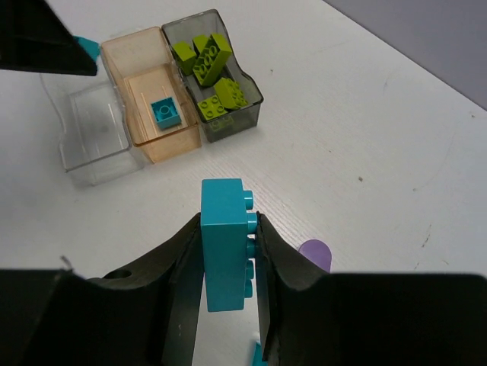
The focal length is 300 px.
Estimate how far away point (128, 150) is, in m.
0.340
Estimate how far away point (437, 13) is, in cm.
39.7
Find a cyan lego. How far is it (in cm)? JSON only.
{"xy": [227, 223], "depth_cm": 12.1}
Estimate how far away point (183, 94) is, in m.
0.391
